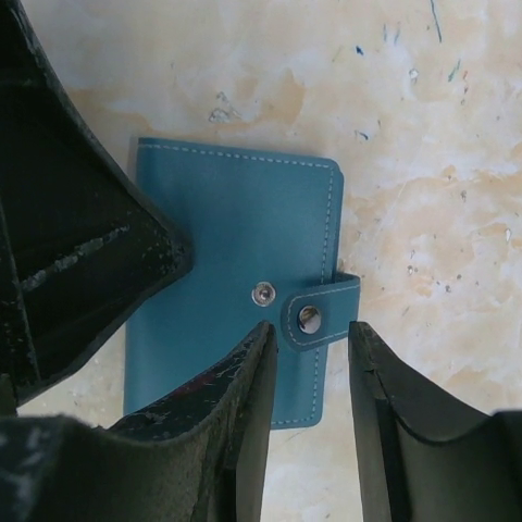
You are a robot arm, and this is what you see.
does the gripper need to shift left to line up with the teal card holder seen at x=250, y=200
Yes.

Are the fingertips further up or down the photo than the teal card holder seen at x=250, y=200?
In the photo, the fingertips appear further down.

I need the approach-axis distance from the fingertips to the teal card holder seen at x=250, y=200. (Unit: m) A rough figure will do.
0.05m ahead.

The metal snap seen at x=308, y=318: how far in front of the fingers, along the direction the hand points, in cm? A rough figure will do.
Roughly 2cm ahead of the tips.

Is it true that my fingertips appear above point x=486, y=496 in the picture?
Yes.

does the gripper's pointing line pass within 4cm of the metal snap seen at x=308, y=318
Yes.

